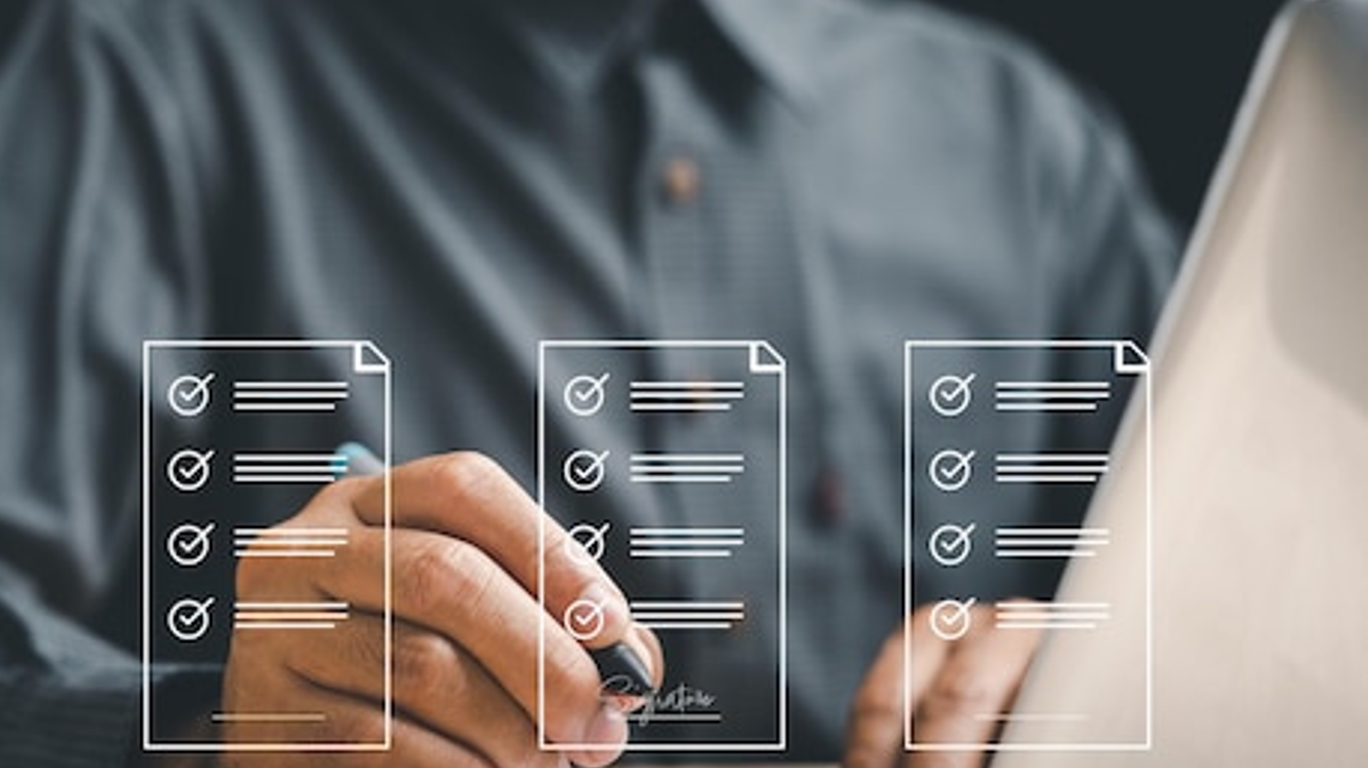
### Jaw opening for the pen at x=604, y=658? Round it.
1 centimeter

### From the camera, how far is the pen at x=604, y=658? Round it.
86 centimeters

